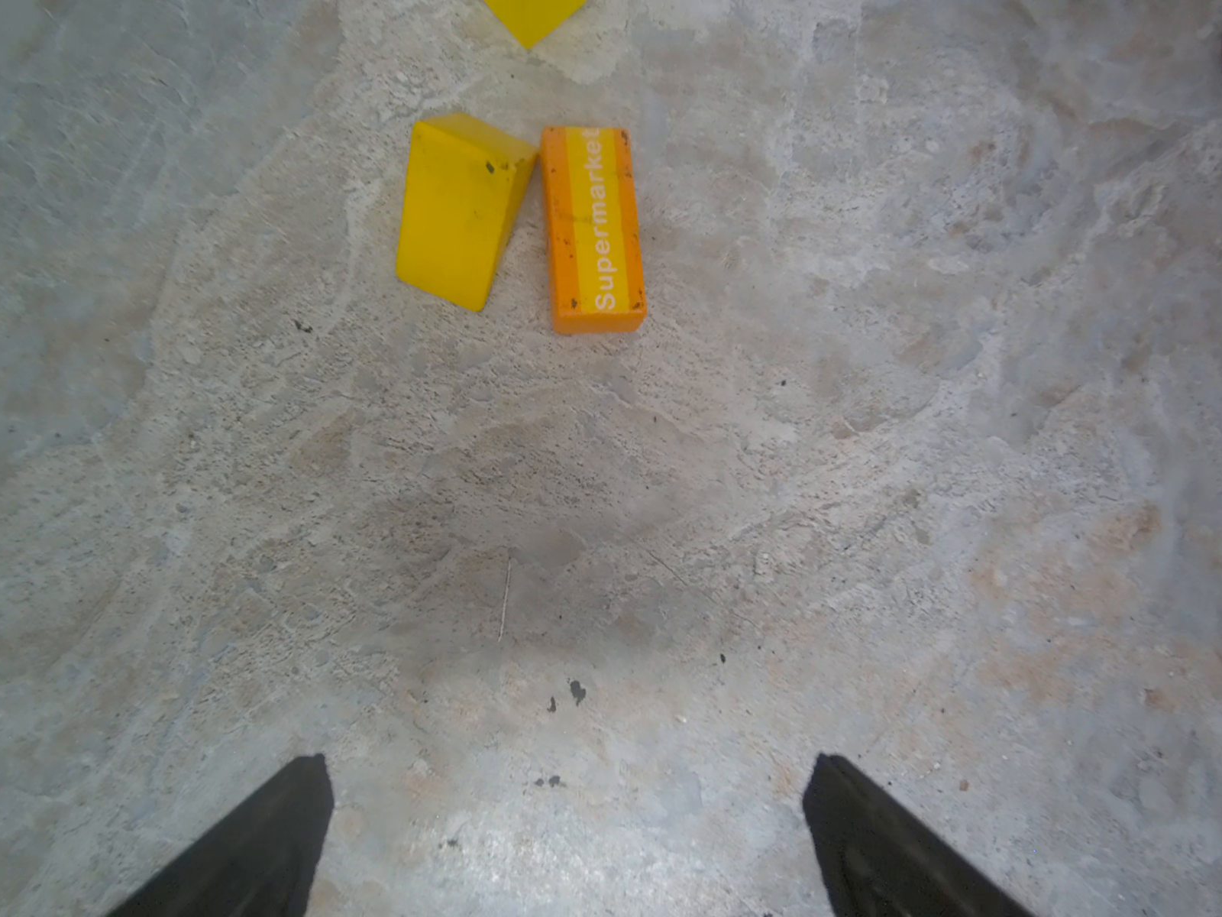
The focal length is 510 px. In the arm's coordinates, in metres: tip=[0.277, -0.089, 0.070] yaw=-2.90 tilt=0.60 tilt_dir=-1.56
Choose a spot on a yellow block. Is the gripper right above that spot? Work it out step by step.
Yellow block: pixel (469, 170)
Where the gripper would land: (531, 690)
Error right in the image ~ -0.022 m
Error up in the image ~ 0.138 m
Image right, in the arm's axes = (cos(yaw), sin(yaw)) = (cos(-2.90), sin(-2.90)) = (-0.971, -0.239)
Image up, in the arm's axes = (-sin(yaw), cos(yaw)) = (0.239, -0.971)
Move = error right * image right + error up * image up = -0.022 * (-0.971, -0.239) + 0.138 * (0.239, -0.971) = (0.054, -0.129) m
Target = tip + move = (0.277, -0.089) + (0.054, -0.129) = (0.331, -0.218) m
Distance to move = sqrt(0.054**2 + (-0.129)**2) = 0.140 m
Lined up (within 0.02 m)? 0.140 >= 0.02, so no
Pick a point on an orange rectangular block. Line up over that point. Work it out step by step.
Orange rectangular block: pixel (596, 272)
Where the gripper would land: (531, 690)
Error right in the image ~ 0.017 m
Error up in the image ~ 0.119 m
Image right, in the arm's axes = (cos(yaw), sin(yaw)) = (cos(-2.90), sin(-2.90)) = (-0.971, -0.239)
Image up, in the arm's axes = (-sin(yaw), cos(yaw)) = (0.239, -0.971)
Move = error right * image right + error up * image up = 0.017 * (-0.971, -0.239) + 0.119 * (0.239, -0.971) = (0.012, -0.120) m
Target = tip + move = (0.277, -0.089) + (0.012, -0.120) = (0.289, -0.209) m
Distance to move = sqrt(0.012**2 + (-0.120)**2) = 0.121 m
Already lined up (within 0.02 m)? 0.121 >= 0.02, so no
